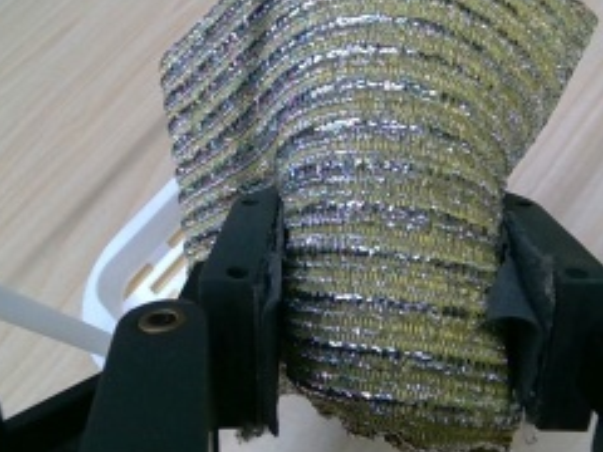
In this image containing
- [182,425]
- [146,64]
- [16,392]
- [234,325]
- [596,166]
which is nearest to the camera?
[182,425]

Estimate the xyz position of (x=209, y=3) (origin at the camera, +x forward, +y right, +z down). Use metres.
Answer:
(0.286, -0.048, -0.117)

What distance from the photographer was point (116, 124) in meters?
0.268

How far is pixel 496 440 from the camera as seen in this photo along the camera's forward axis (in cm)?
8.3

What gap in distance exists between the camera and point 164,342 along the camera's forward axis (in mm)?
69

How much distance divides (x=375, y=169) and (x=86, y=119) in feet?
0.747

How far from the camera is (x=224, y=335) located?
7.7 cm

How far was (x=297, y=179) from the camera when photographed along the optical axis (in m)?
0.093

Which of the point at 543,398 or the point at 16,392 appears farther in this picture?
the point at 16,392

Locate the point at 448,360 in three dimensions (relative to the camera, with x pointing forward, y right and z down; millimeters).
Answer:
(80, 22, 20)

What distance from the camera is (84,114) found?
0.911 feet

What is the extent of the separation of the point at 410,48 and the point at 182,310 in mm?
55

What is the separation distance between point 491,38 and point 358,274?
4.8 cm

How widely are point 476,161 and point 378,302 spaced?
0.029 meters

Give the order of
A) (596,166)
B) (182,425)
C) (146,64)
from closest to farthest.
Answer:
1. (182,425)
2. (596,166)
3. (146,64)

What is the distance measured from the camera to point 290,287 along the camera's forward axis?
0.289 ft

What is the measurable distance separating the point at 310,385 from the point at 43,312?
0.313ft

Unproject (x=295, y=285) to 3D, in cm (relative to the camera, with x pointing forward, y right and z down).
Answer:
(8.8, -0.1, 0.9)

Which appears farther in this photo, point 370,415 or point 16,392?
point 16,392

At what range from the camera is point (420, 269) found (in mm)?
82

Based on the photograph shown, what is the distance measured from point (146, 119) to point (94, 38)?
78mm

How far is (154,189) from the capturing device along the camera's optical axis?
0.242 meters

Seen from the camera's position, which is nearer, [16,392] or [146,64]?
[16,392]
